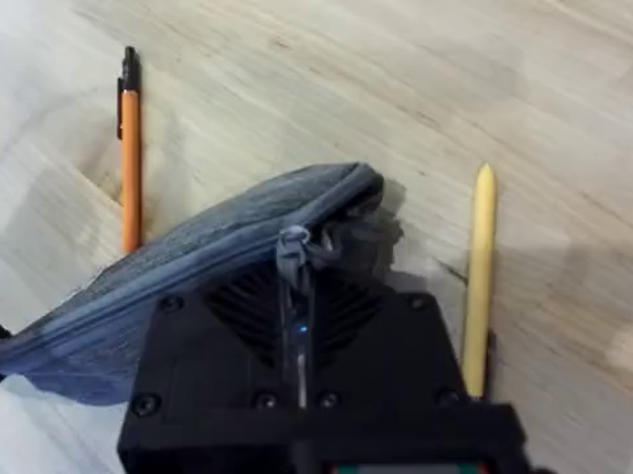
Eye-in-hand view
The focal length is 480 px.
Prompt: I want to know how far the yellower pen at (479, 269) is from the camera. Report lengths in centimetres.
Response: 24.3 centimetres

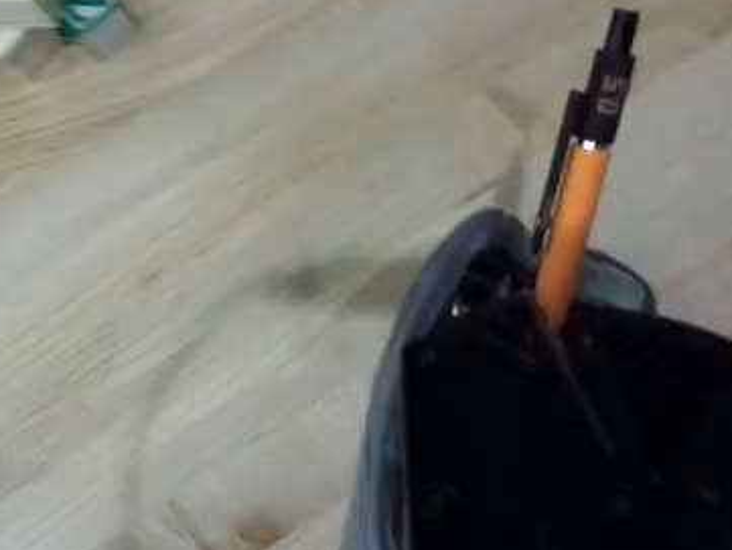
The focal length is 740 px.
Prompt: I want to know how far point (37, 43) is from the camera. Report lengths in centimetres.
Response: 38.7 centimetres

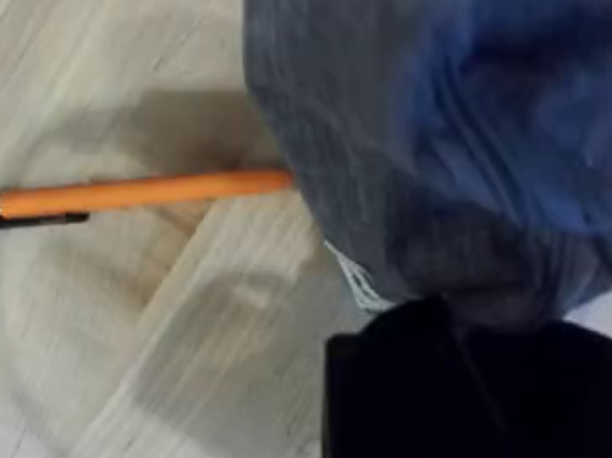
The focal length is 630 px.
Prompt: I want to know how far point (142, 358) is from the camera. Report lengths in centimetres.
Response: 25.5 centimetres

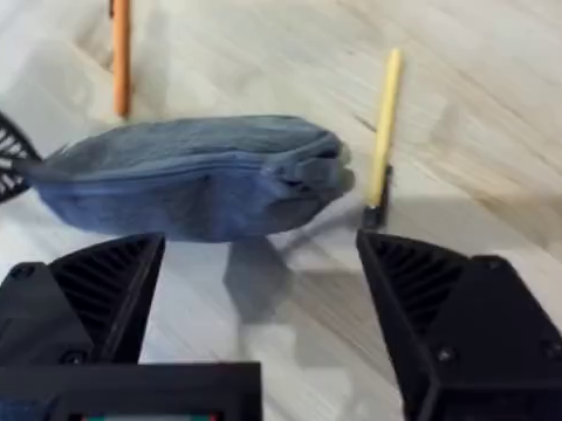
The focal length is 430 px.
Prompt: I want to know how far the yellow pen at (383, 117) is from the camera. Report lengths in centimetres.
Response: 30.6 centimetres

